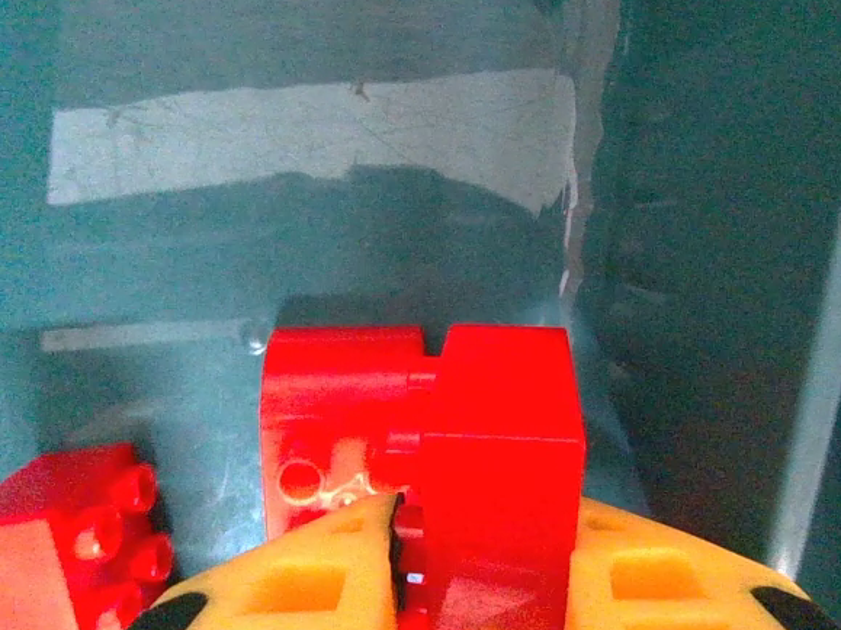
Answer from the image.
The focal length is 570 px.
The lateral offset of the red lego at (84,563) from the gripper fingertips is 2.7 inches left.
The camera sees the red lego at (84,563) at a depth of 3.9 inches.
